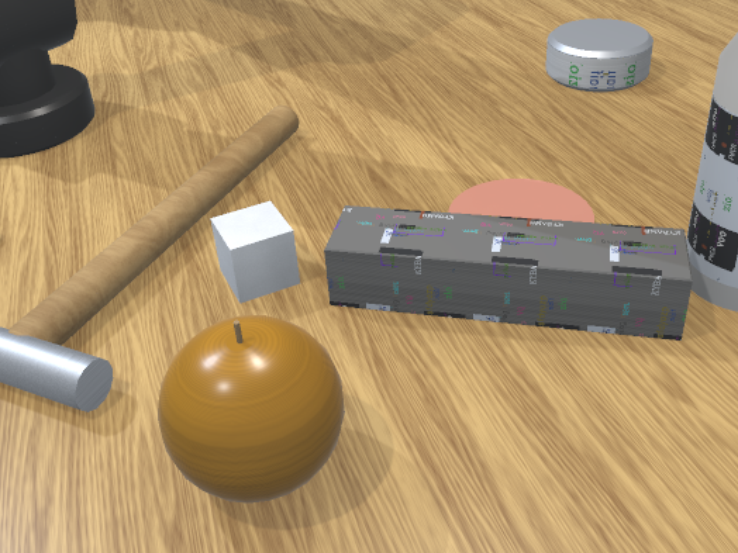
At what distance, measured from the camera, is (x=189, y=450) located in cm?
32.5

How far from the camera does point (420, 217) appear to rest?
18.20 inches

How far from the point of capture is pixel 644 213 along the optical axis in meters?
0.524

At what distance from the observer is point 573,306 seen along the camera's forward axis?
16.87 inches

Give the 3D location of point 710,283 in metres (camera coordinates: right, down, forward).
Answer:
(0.182, 0.003, 0.444)

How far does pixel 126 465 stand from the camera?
0.382 meters

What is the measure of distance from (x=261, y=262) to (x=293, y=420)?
158 mm

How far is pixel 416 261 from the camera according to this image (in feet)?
1.423

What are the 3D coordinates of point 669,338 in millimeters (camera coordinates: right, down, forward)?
(153, 31, 427)

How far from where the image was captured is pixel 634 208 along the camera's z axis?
0.528 m

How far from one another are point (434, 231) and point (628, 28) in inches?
13.80

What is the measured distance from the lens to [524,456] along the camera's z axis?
14.69 inches

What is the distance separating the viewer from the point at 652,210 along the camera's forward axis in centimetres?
52.6

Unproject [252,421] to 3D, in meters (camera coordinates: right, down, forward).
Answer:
(-0.044, 0.055, 0.317)
